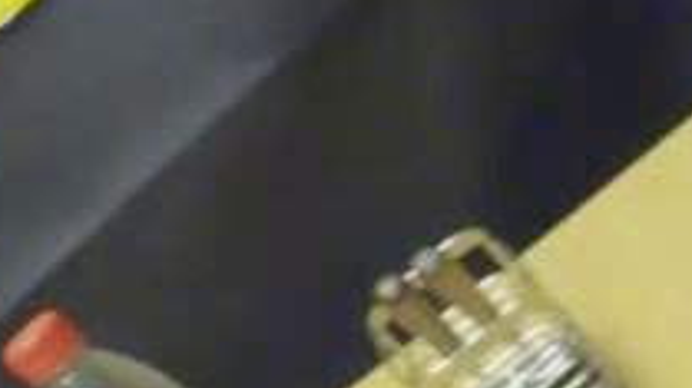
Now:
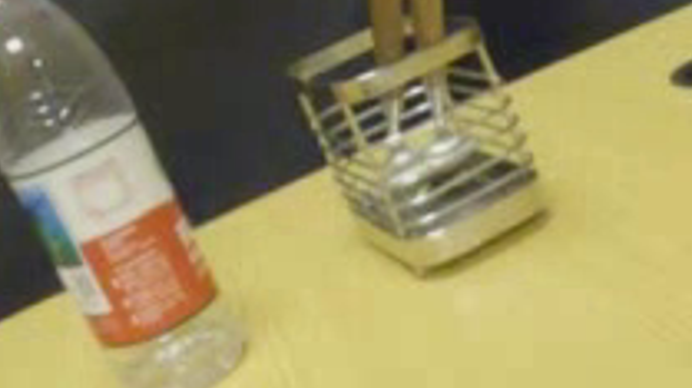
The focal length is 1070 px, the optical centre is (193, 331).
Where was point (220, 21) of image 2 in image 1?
[327, 156]
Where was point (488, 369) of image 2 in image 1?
out of view
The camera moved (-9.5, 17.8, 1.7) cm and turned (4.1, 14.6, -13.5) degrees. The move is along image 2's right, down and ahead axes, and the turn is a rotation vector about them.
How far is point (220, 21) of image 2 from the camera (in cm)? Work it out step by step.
In image 1: (327, 156)
Lens distortion: too large to triangulate
Depth by eye ≈ 77.6 cm
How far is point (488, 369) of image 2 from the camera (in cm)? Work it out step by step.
In image 1: out of view, so can't triangulate
Depth by eye ≈ 37.2 cm
